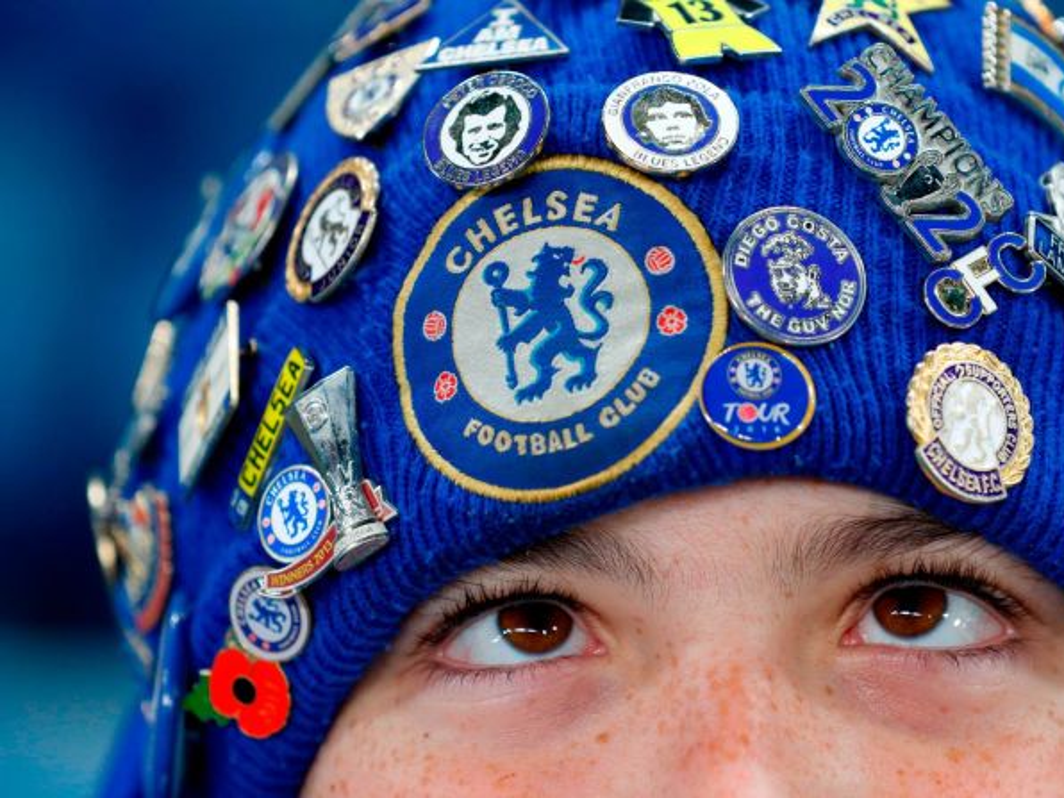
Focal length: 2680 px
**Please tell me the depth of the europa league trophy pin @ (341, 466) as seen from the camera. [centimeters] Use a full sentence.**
The camera is separated from the europa league trophy pin @ (341, 466) by 43.5 cm.

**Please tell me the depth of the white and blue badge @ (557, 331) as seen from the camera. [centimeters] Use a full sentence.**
The camera is separated from the white and blue badge @ (557, 331) by 42.3 cm.

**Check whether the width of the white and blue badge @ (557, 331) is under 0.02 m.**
No.

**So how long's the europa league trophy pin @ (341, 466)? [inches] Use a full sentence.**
At its longest, the europa league trophy pin @ (341, 466) measures roughly 1.2 in.

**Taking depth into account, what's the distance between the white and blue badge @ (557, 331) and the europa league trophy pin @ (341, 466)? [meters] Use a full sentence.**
The distance separating the white and blue badge @ (557, 331) and the europa league trophy pin @ (341, 466) is roughly 0.043 m.

